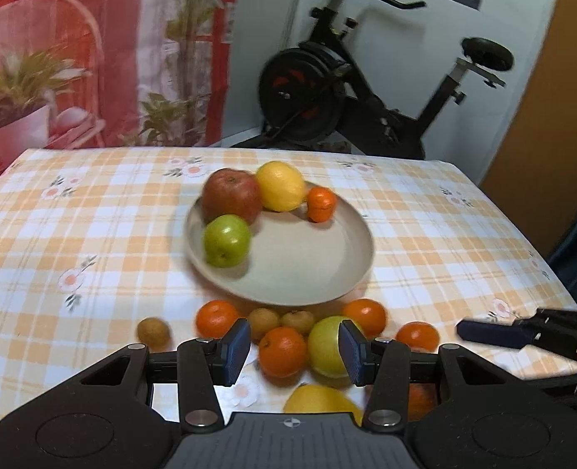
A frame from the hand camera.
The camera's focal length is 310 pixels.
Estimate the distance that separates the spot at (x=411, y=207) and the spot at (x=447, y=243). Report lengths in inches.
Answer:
Around 3.1 in.
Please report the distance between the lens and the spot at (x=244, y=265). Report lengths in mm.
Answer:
Around 298 mm.
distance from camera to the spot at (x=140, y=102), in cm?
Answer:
The spot at (x=140, y=102) sits about 69.0 cm away.
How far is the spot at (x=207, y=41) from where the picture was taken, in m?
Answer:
It's about 0.784 m away.
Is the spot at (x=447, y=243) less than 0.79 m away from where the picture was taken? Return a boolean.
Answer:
True
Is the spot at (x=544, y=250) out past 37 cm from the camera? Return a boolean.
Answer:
True
